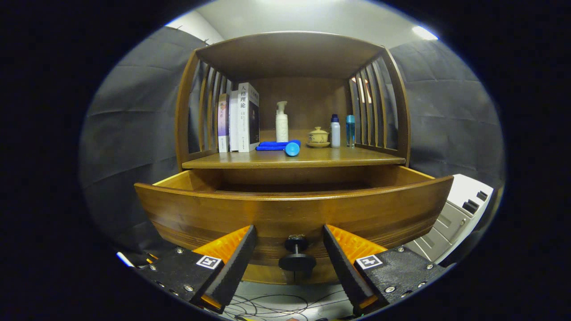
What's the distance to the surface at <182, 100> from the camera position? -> 242 mm, roughly.
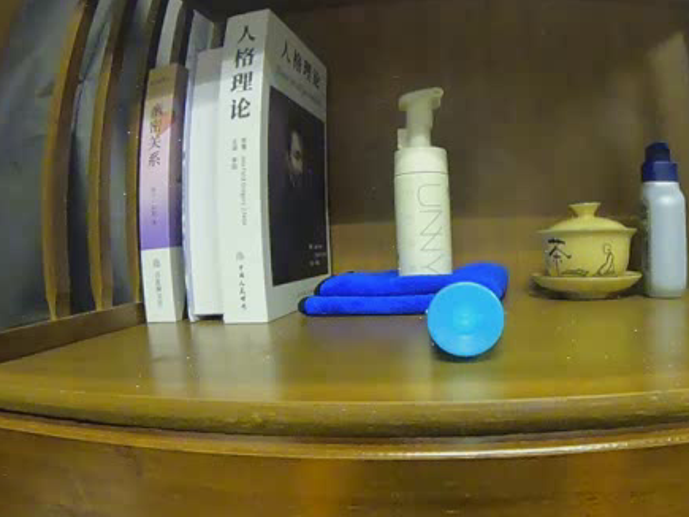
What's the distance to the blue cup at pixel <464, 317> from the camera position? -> 207 mm, roughly.
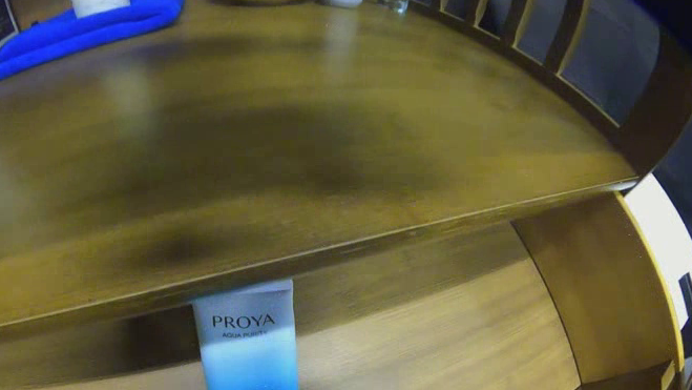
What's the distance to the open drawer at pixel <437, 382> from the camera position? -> 173 mm, roughly.
